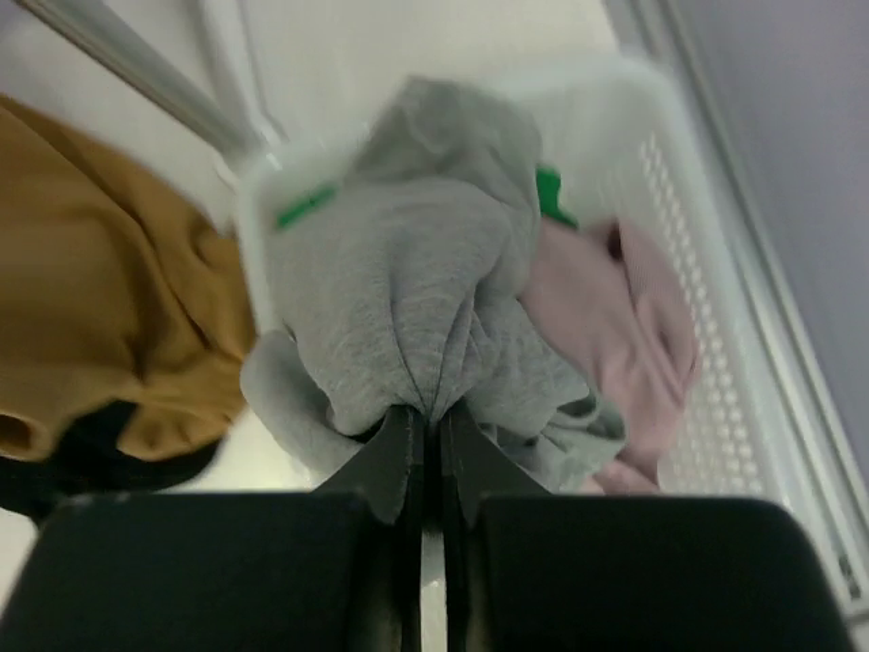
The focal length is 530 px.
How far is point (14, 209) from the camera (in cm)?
32.4
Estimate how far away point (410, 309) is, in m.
0.130
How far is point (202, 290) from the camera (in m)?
0.365
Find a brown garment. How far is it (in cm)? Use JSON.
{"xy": [125, 306], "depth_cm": 33.2}
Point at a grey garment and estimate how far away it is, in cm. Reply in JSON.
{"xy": [399, 279], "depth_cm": 13.5}
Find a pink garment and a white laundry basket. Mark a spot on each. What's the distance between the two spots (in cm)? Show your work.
Pink garment: at (602, 298), depth ≈ 31.4 cm
White laundry basket: at (611, 116), depth ≈ 32.8 cm
Difference in the image plane ≈ 11.4 cm
Depth difference = 32.8 - 31.4 = 1.4 cm
Straight-line distance = sqrt(difference in the image plane^2 + depth difference^2) = sqrt(11.4^2 + 1.4^2) = 11.5 cm
